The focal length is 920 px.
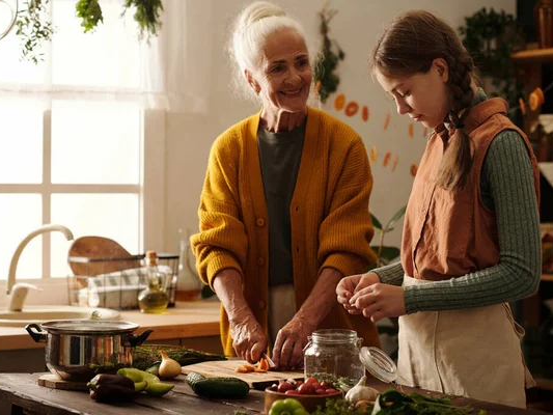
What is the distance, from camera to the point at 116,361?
6.42 ft

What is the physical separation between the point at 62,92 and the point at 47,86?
0.07 meters

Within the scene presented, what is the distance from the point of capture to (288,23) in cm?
243

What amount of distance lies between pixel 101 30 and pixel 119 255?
36.1 inches

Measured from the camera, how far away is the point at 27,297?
3571 mm

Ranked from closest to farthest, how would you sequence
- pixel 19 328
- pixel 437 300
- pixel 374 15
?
pixel 437 300 < pixel 19 328 < pixel 374 15

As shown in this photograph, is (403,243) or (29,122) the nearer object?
(403,243)

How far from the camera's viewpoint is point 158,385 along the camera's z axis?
186 centimetres

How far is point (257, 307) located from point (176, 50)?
64.1 inches

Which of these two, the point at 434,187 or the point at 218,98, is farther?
the point at 218,98

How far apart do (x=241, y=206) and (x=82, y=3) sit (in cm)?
143

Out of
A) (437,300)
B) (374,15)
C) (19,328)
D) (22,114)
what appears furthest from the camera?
(374,15)

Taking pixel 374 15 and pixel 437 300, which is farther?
pixel 374 15

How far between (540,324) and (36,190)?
2498 millimetres

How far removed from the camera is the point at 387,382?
6.45ft

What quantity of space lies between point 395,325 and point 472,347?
238cm

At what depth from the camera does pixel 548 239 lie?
4.31 meters

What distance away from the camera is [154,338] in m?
3.07

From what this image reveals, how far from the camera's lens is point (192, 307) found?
361 cm

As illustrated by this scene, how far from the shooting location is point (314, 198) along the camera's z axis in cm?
245

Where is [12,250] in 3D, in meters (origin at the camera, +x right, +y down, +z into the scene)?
(-1.04, 0.17, 3.61)

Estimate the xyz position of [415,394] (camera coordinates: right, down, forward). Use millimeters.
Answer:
(230, 309, 1517)

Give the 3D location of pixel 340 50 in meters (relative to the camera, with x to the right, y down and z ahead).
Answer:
(0.30, -0.73, 4.27)
